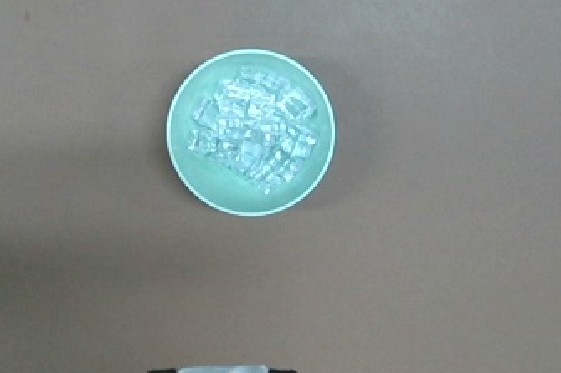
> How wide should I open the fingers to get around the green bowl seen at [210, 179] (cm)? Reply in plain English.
My estimate is 13.6 cm.
